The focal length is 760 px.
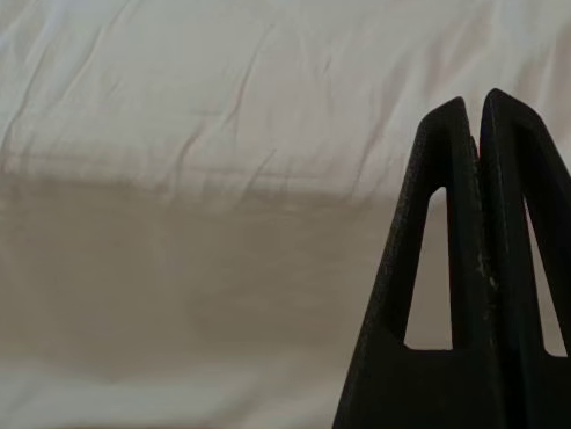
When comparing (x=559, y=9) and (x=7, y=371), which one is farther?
(x=7, y=371)

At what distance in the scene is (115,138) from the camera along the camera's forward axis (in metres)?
0.442

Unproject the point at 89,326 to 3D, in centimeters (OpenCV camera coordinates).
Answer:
(-13.2, 7.6, 55.5)

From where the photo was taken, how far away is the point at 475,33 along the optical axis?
0.428 m

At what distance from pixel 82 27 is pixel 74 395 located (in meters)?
0.278

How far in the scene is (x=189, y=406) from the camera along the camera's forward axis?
570 millimetres

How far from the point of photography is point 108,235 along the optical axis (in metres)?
0.480

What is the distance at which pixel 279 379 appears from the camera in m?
0.541

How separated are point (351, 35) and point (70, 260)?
22.9cm

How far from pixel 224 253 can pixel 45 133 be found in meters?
0.122

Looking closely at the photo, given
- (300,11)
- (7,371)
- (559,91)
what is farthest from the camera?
(7,371)

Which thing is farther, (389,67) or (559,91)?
(389,67)

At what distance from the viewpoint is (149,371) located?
571 millimetres

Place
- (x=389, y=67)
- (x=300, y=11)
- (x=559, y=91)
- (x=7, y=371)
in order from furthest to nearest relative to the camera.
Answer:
1. (x=7, y=371)
2. (x=300, y=11)
3. (x=389, y=67)
4. (x=559, y=91)

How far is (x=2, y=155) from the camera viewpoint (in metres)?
0.461

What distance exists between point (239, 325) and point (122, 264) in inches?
3.33

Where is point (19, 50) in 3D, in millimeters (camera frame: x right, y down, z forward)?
(-161, -101, 482)

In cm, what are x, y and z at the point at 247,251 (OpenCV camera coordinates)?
(-2.1, 2.1, 45.7)

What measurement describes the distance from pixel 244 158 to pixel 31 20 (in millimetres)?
182

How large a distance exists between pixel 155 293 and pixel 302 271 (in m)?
0.108

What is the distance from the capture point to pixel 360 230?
0.420 m

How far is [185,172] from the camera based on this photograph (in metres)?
0.431

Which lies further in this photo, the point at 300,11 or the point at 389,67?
the point at 300,11
